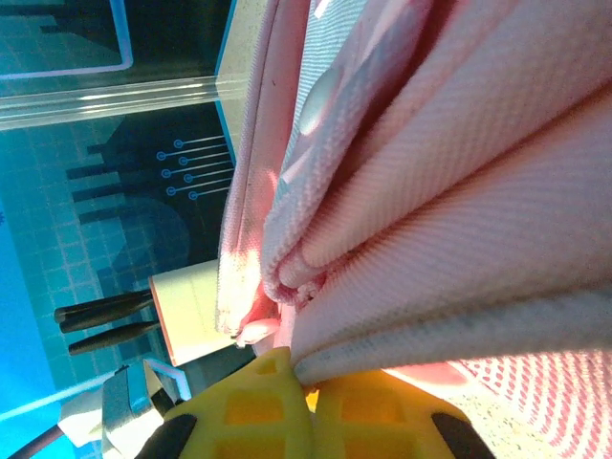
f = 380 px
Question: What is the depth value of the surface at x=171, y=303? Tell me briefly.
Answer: 0.51 m.

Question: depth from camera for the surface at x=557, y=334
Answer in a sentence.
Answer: Its depth is about 0.04 m.

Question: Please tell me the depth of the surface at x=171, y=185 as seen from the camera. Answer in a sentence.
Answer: It's roughly 0.75 m from the lens.

